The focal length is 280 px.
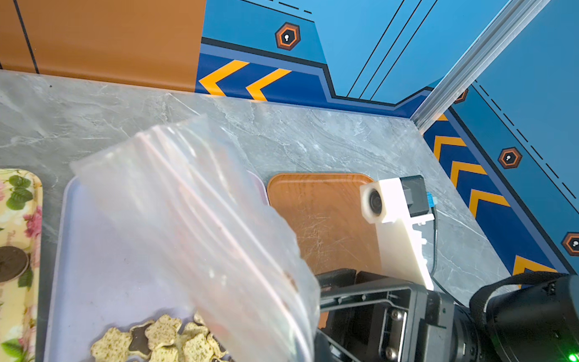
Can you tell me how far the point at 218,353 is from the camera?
26.9 centimetres

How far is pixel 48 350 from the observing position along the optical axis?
23.6 centimetres

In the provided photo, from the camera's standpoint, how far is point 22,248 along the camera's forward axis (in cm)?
27.8

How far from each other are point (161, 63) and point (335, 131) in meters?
0.322

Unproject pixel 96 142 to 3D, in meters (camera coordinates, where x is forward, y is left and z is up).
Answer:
(0.370, 0.237, 0.043)

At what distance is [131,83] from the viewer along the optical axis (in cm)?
46.9

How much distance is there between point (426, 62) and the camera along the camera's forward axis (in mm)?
621

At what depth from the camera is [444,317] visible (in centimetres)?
16.9

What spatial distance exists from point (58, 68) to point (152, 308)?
35.1 centimetres

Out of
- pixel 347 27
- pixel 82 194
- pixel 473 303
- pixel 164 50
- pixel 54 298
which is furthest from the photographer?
pixel 347 27

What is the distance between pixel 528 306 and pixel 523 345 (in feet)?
0.078

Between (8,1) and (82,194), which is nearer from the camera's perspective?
(82,194)

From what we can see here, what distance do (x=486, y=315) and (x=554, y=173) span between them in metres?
0.504

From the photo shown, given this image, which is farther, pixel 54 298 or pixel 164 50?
pixel 164 50

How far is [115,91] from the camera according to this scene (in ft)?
1.397

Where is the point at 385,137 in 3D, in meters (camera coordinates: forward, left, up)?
(0.628, -0.221, 0.092)

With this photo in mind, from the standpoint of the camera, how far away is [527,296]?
0.597 feet

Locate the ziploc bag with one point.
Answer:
(199,223)
